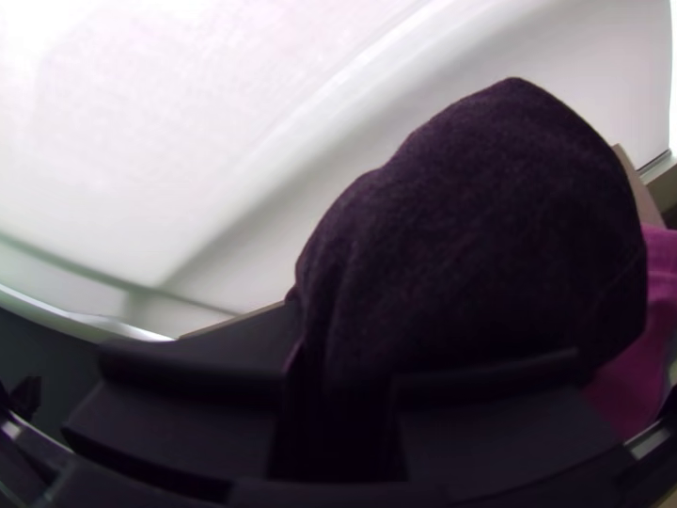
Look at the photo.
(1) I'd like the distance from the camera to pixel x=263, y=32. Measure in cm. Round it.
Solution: The photo places pixel x=263, y=32 at a depth of 23 cm.
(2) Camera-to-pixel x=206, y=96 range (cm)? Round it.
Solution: Along the camera's viewing axis, pixel x=206, y=96 is 29 cm out.
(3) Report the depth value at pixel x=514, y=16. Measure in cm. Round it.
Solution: The z-distance from the camera to pixel x=514, y=16 is 22 cm.
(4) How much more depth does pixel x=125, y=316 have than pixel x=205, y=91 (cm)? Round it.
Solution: Pixel x=125, y=316 sits deeper in the scene than pixel x=205, y=91, by 67 cm.
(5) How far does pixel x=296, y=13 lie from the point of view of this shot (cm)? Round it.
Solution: Looking through the camera, pixel x=296, y=13 is about 22 cm away.
